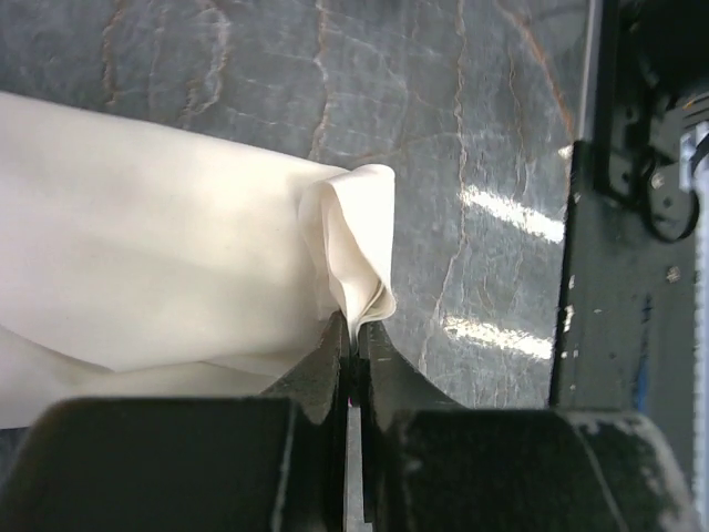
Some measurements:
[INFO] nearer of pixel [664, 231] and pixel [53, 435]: pixel [53, 435]
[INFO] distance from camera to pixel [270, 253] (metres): 0.14
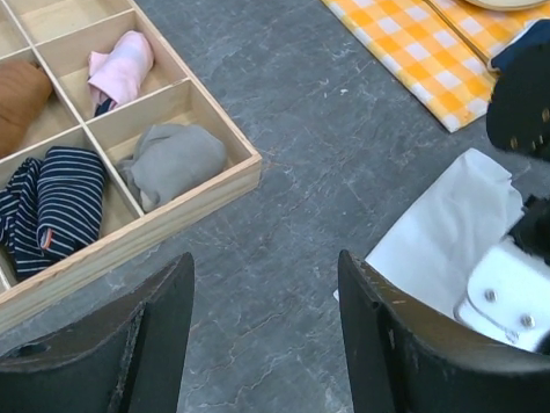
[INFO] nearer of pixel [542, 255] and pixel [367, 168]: pixel [542, 255]
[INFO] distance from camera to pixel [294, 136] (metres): 0.48
